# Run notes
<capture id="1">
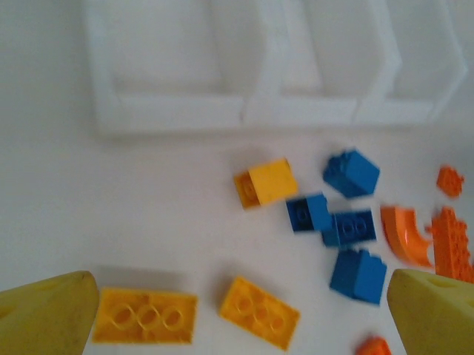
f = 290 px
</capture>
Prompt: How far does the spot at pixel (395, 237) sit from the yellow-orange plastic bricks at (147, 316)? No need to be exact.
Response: Estimated: 255 mm.

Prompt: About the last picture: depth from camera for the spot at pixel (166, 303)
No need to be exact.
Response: The spot at pixel (166, 303) sits about 195 mm away.

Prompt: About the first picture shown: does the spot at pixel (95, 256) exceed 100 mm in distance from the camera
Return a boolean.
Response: true

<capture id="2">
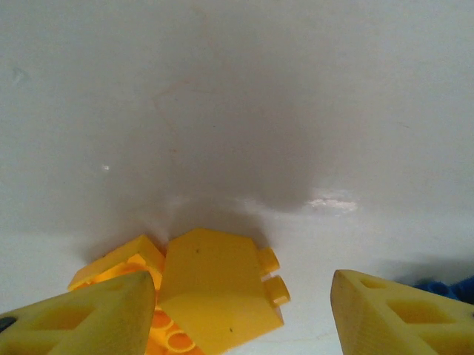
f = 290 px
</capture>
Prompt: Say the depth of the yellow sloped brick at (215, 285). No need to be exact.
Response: Maybe 88 mm.

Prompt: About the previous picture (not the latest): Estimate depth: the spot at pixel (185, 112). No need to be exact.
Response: Roughly 209 mm.

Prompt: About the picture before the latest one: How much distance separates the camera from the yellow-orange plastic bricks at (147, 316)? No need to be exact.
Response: It's roughly 188 mm from the lens.

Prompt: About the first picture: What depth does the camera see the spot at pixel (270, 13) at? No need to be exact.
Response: Approximately 210 mm.

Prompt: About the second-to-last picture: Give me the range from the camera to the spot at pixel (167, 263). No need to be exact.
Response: I'd estimate 220 mm.

